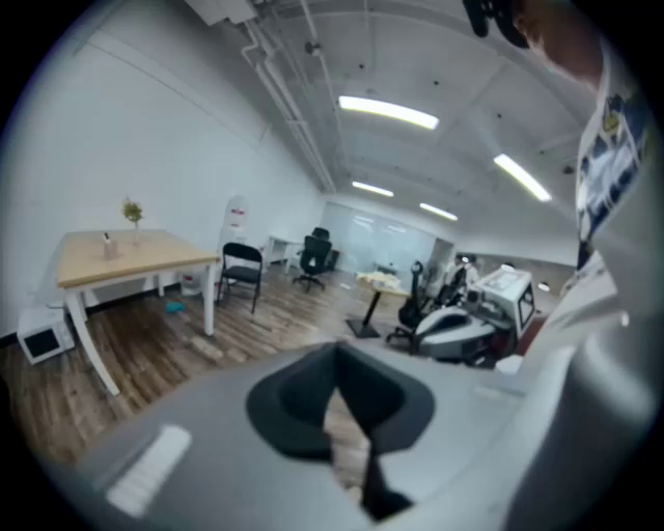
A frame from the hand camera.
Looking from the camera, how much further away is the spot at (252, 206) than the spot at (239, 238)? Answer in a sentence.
In this image, the spot at (252, 206) is behind the spot at (239, 238) by roughly 1.3 feet.
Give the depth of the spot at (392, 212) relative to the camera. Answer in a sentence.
Looking through the camera, the spot at (392, 212) is about 17.3 feet away.
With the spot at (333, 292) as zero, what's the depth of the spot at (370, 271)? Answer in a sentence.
With the spot at (333, 292) set to zero depth, the spot at (370, 271) sits at 7.3 feet.
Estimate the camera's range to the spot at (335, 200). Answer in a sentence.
Relative to the camera, the spot at (335, 200) sits at a depth of 17.8 feet.
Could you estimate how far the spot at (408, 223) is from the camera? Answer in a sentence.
The camera sees the spot at (408, 223) at a depth of 17.2 feet.
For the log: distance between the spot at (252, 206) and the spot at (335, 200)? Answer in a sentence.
The distance from the spot at (252, 206) to the spot at (335, 200) is 11.7 feet.
